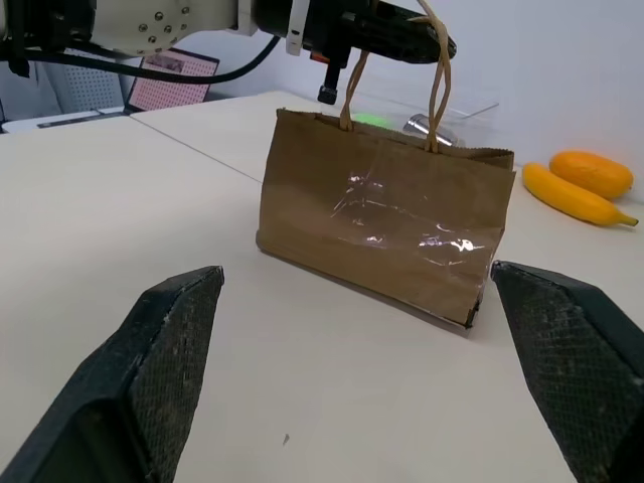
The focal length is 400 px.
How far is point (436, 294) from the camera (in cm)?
31.5
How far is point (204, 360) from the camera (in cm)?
8.9
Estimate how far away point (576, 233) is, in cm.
49.0
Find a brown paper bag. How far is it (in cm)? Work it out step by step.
Location: (394, 213)
Endpoints: (282, 109), (511, 189)
Span in pixels = √((511 − 282)² + (189 − 109)²) = 243 px
Physical span ≈ 19.9 cm
Depth = focal length × physical span / span in pixels = 400 × 19.9 / 243 = 32.8 cm
